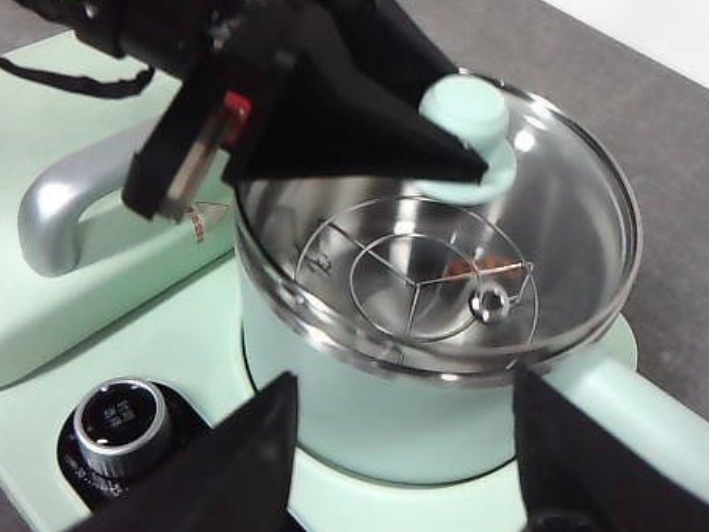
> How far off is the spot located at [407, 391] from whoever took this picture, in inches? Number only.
9.1
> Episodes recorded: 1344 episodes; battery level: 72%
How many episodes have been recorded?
1344 episodes have been recorded.
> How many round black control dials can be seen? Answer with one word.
One
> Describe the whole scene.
A pale green pot with a shiny metal interior sits on a matching green appliance, with a round wire rack visible inside through a clear lid. A black robot gripper reaches in from the top towards the lid's knob, and two more dark gripper fingers show at the bottom edge. The appliance has a silver handle and a black dial, and it rests on a grey surface.
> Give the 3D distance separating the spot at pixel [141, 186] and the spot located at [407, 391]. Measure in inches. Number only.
4.1
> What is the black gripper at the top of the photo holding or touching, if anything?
The pale green lid knob
